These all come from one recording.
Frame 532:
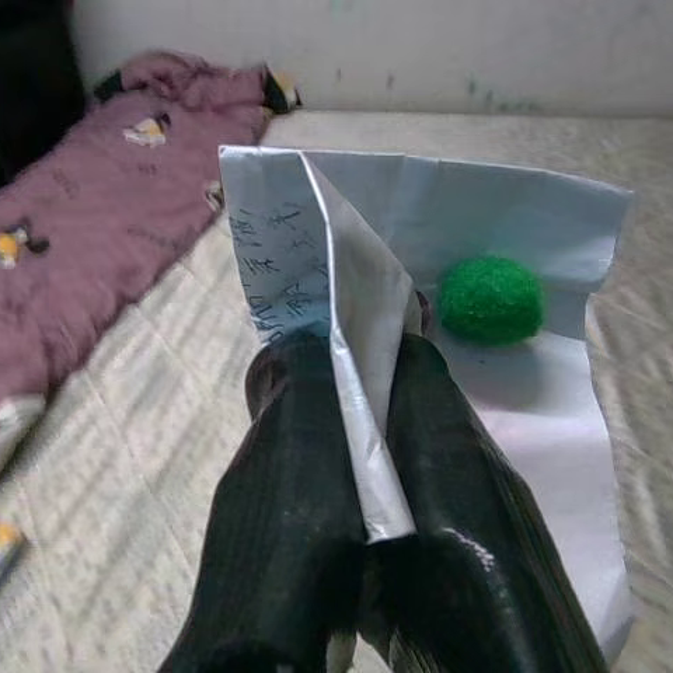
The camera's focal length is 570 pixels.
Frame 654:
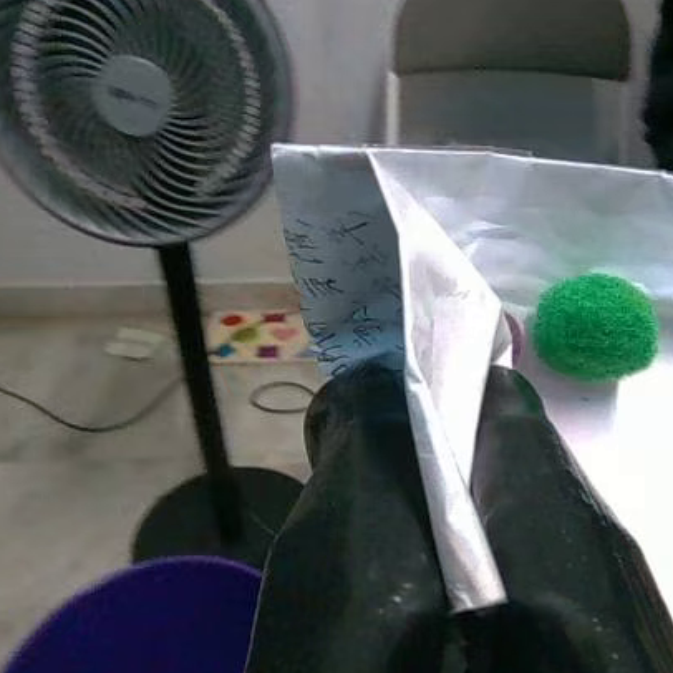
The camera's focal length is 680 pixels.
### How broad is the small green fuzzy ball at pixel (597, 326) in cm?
It's about 2.0cm across.

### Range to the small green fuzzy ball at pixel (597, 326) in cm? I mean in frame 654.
10.7cm, roughly.

